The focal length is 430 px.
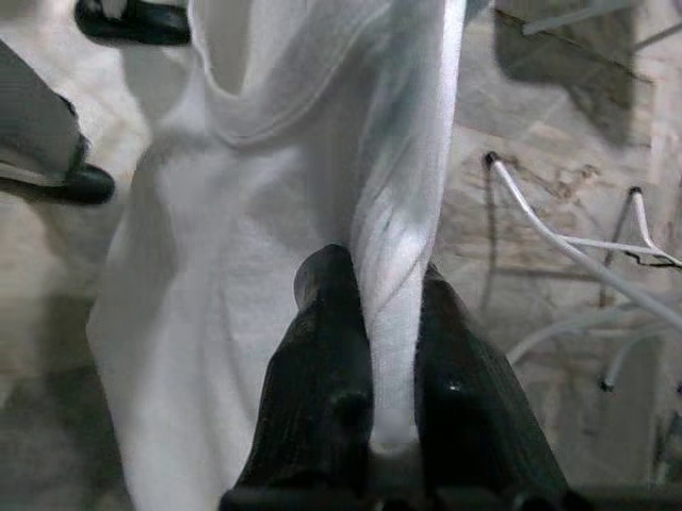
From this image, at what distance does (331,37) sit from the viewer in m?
0.078

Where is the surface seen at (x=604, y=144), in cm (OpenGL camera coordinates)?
(72.1, 29.3, -117.6)

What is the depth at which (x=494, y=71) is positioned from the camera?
1.031 m

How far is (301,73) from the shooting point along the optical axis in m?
0.090

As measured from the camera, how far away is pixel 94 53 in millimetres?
747

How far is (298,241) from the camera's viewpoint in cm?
10.1

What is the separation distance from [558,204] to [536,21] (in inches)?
17.80

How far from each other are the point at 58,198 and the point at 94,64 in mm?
241

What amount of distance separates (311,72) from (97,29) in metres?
0.839

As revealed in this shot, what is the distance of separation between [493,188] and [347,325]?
1066 millimetres

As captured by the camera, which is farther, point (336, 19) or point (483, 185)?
point (483, 185)

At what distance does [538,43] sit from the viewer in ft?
3.515

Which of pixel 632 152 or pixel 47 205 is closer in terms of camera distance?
pixel 47 205

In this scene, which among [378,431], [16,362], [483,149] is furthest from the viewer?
[483,149]

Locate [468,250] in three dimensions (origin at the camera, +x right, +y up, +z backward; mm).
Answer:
(304, 2, -1030)

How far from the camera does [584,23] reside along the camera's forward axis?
112.1cm

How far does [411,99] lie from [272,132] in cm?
5.2

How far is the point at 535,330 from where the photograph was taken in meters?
1.121

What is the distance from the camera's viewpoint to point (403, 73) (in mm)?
63

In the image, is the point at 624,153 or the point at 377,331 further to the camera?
the point at 624,153

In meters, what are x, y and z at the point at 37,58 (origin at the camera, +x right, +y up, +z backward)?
(-0.502, 0.321, -0.719)

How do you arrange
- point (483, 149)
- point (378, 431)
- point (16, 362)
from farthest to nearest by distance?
point (483, 149)
point (16, 362)
point (378, 431)
